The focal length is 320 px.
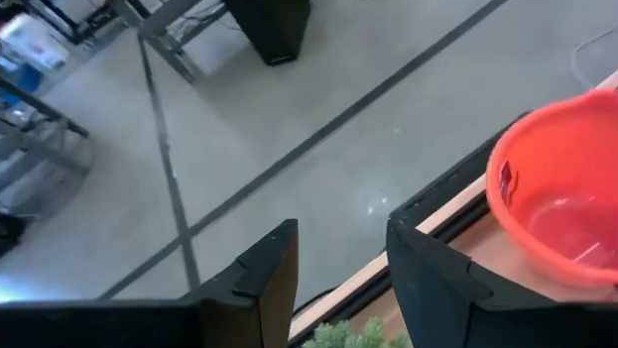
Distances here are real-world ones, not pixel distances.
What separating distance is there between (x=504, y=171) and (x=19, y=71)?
5199 millimetres

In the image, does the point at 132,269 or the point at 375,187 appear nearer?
the point at 375,187

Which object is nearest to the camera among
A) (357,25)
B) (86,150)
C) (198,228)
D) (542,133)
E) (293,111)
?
(542,133)

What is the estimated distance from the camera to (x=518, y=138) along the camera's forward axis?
11.71 inches

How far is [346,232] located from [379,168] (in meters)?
0.34

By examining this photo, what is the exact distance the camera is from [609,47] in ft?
4.28

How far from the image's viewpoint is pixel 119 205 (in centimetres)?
224.4

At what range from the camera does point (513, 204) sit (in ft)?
1.15

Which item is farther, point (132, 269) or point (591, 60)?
point (132, 269)

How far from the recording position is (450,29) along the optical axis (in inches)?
68.85

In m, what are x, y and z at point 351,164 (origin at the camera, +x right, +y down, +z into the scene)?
(0.209, -0.048, 1.570)

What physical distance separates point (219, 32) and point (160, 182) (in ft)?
5.02

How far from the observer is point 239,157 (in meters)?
1.96

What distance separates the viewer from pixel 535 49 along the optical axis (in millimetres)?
1453

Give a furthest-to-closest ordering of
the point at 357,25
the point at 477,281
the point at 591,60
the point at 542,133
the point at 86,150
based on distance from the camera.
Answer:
the point at 86,150, the point at 357,25, the point at 591,60, the point at 542,133, the point at 477,281

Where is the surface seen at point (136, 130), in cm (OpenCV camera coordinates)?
(-143.1, -36.1, 268.1)

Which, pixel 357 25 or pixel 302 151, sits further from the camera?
pixel 357 25

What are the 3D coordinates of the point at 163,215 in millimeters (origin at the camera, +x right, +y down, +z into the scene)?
(-896, 257, 1983)

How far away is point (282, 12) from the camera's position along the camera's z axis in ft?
6.70

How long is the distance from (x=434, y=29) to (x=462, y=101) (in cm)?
58.1

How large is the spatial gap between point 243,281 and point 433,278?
42 millimetres

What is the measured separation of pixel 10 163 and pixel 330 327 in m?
3.31

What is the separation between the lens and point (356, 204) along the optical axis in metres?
1.44
